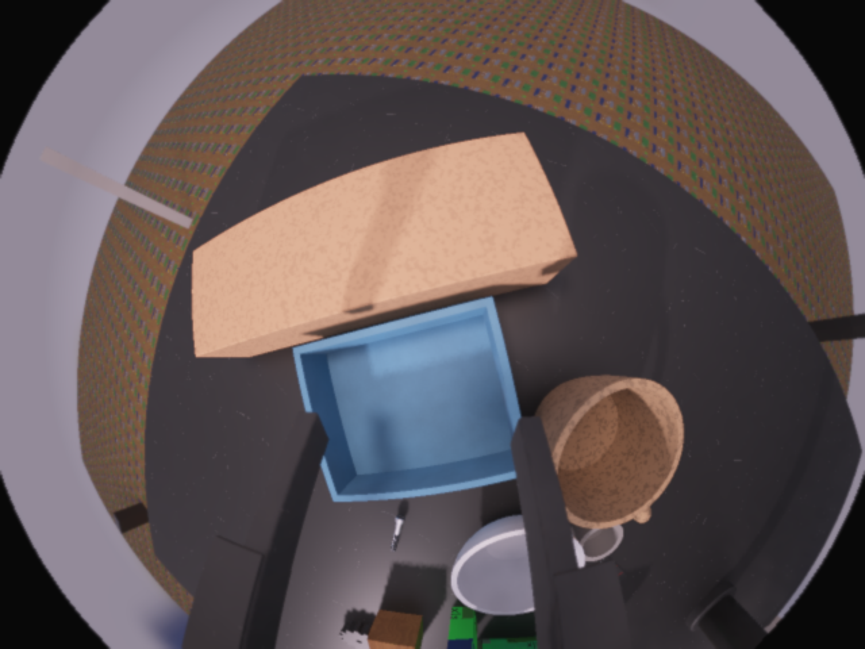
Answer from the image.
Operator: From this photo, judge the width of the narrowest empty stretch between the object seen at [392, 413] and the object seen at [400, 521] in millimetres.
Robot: 35
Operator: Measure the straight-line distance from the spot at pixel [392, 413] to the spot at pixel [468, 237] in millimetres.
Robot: 126
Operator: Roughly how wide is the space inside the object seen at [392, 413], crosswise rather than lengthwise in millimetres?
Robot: 95
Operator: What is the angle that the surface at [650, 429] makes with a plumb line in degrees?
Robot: 3
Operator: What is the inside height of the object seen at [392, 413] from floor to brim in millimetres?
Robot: 36
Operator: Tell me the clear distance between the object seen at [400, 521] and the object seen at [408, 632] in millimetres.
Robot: 98
